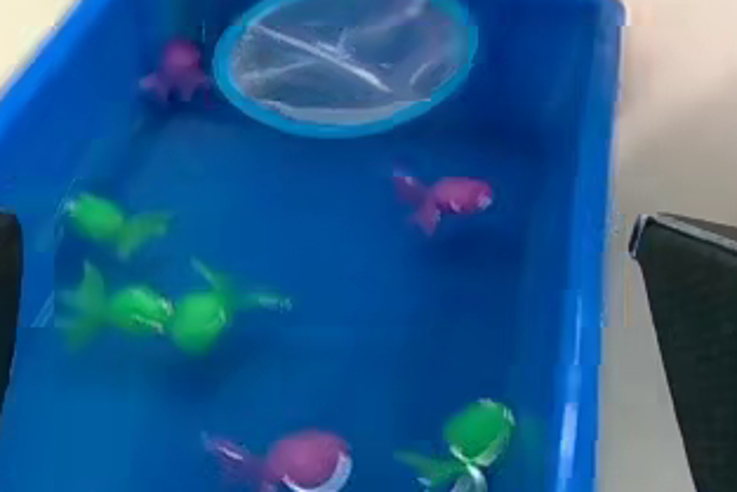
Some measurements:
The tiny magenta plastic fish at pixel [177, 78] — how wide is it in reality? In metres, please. Around 0.023 metres.
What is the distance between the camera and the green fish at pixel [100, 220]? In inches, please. Around 12.7 inches.
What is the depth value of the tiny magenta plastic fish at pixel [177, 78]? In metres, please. Around 0.377 metres.
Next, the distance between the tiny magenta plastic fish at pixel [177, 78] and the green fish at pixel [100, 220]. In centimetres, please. Around 8.6 centimetres.
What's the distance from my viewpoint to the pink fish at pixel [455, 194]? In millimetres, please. Around 321 millimetres.
